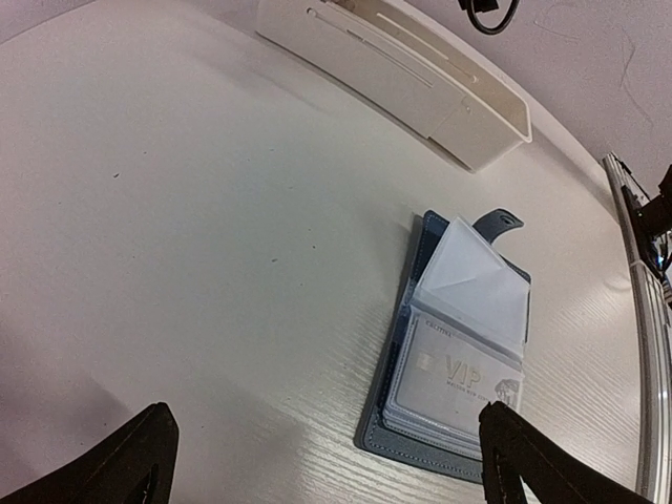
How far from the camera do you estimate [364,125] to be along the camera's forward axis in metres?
0.28

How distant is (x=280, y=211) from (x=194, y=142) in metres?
0.07

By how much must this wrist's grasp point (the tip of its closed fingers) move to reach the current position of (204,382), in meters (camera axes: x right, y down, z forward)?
(-0.053, 0.007, 0.050)

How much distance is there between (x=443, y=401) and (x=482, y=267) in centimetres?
9.6

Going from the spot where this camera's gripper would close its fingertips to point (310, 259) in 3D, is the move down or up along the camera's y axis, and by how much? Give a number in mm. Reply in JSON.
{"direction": "up", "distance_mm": 45}

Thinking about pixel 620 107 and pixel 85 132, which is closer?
pixel 85 132

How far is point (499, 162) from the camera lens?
0.34 metres

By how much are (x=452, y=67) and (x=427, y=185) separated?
6.54 inches

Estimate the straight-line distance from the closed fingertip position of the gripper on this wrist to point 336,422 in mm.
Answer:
71

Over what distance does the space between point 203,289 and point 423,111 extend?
23.2cm

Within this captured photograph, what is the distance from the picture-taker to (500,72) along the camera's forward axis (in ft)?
1.75

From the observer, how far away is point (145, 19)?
0.25 metres

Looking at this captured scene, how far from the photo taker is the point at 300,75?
10.94 inches

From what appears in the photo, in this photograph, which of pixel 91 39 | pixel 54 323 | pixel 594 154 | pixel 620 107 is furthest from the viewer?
pixel 594 154

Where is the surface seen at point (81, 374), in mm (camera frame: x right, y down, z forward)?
(-105, 55, 122)

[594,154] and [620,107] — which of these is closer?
[620,107]

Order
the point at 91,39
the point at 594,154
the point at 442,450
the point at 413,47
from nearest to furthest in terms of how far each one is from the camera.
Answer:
the point at 442,450
the point at 91,39
the point at 413,47
the point at 594,154

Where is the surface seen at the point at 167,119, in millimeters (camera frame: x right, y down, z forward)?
(-101, -81, 204)

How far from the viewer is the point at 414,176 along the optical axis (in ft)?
0.87

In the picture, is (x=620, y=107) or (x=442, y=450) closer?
(x=442, y=450)

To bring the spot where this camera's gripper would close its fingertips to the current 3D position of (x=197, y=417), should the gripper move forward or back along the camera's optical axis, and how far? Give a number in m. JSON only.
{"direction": "forward", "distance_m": 0.042}

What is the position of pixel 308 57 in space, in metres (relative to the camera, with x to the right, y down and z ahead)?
(-0.016, -0.169, 0.291)

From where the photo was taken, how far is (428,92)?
0.27 metres

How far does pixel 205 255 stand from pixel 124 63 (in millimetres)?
171

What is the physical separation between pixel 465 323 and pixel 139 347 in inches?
6.97

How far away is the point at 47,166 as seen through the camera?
156 mm

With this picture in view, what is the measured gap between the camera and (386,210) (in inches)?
9.32
